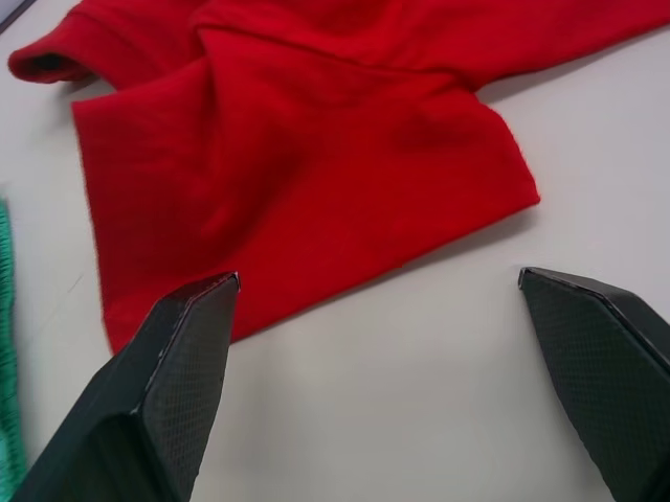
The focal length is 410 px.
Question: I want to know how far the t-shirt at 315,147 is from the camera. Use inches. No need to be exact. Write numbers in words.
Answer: Five inches.

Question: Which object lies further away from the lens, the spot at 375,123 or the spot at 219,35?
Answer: The spot at 219,35.

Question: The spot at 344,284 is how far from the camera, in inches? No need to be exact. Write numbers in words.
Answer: Four inches.

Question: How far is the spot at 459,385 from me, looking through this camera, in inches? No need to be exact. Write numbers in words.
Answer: Four inches.

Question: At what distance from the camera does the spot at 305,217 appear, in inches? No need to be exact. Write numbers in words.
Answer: Five inches.

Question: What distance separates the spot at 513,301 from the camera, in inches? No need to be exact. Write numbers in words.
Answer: Four inches.

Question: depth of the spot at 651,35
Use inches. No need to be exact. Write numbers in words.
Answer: Four inches.

